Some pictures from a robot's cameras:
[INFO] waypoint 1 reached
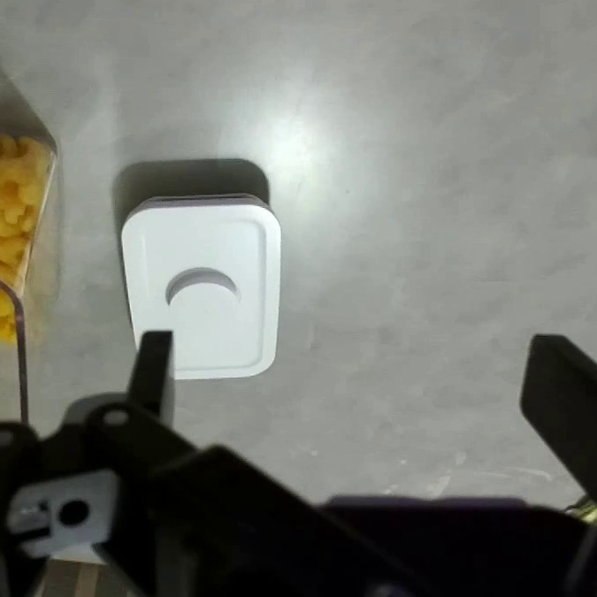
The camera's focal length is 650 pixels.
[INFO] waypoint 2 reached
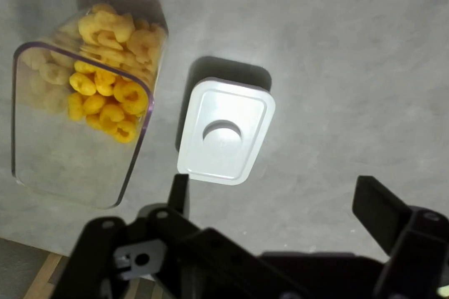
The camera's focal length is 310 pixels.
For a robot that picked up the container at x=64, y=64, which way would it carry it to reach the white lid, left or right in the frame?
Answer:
right
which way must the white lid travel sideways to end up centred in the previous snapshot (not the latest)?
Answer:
right
